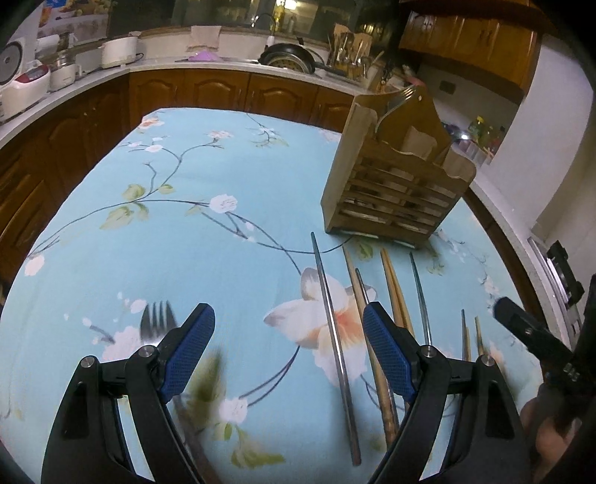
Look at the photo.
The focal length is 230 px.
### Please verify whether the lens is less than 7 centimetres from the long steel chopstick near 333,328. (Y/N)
N

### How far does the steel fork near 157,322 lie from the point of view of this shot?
14.2 centimetres

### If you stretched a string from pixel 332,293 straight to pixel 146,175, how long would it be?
26.3 centimetres

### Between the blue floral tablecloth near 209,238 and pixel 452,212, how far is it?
45.9 centimetres

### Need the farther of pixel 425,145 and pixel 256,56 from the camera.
pixel 256,56

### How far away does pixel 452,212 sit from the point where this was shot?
38.6 centimetres

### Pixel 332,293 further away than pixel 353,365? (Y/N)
Y

